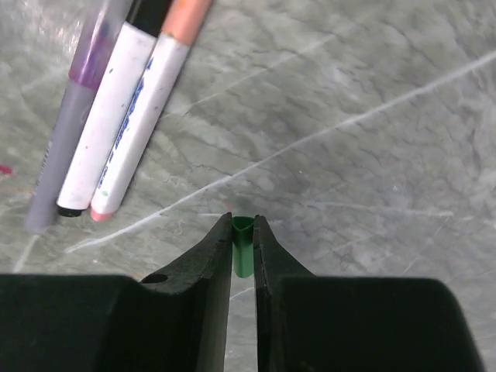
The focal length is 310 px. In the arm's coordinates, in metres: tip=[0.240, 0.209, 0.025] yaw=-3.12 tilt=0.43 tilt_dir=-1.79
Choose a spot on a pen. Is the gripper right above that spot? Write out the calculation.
Pen: pixel (187, 15)
Spot straight below the gripper: (240, 205)
Offset right in the image ≈ -0.019 m
Offset up in the image ≈ 0.089 m
Image right, in the arm's axes = (cos(yaw), sin(yaw)) = (cos(-3.12), sin(-3.12)) = (-1.000, -0.022)
Image up, in the arm's axes = (-sin(yaw), cos(yaw)) = (0.022, -1.000)
Move = offset right * image right + offset up * image up = -0.019 * (-1.000, -0.022) + 0.089 * (0.022, -1.000) = (0.021, -0.089) m
Target = tip + move = (0.240, 0.209) + (0.021, -0.089) = (0.261, 0.120) m
Distance to move = sqrt(0.021^2 + (-0.089)^2) = 0.091 m
Lined up (within 0.02 m)? 0.091 >= 0.02, so no
